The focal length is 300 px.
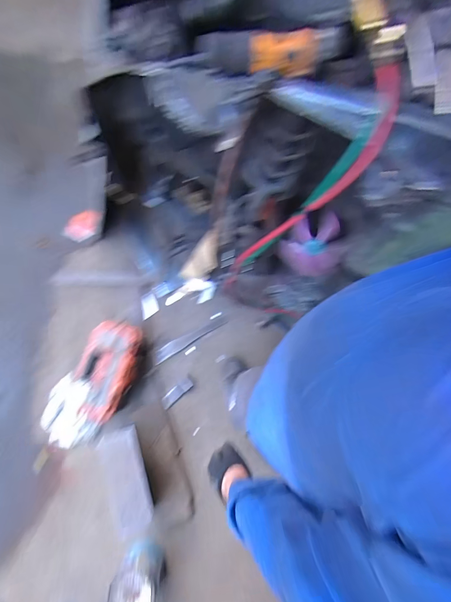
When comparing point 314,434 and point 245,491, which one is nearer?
point 314,434

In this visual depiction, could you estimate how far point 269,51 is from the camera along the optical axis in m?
0.563

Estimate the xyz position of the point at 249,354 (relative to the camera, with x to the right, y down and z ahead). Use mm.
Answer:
(117, 265, 1472)

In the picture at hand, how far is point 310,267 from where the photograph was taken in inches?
62.80

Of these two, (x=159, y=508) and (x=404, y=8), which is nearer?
(x=404, y=8)

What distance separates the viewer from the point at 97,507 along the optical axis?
4.281ft

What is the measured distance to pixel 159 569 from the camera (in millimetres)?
1155

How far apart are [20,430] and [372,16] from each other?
1984 mm

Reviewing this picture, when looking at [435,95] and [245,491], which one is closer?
[245,491]

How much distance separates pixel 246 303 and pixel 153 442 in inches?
30.32

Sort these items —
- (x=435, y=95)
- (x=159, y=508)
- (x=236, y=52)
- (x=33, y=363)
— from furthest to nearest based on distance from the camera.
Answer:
(x=33, y=363) > (x=159, y=508) > (x=435, y=95) > (x=236, y=52)

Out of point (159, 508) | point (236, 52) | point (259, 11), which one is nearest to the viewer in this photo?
point (236, 52)

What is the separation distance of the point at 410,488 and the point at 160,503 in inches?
51.88

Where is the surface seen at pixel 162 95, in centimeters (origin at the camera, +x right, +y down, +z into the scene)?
(-14.0, -45.5, 65.6)

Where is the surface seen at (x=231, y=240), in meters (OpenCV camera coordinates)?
(0.021, -0.226, 1.114)

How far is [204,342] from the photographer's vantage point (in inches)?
58.70

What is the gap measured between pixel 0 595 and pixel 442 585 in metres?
1.774

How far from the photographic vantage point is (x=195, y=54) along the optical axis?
0.568 m

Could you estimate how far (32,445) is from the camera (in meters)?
1.397

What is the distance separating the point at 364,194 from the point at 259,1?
1.861 ft

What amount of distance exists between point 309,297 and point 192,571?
1.298 m

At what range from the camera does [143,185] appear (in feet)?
3.717

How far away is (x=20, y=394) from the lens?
4.640ft
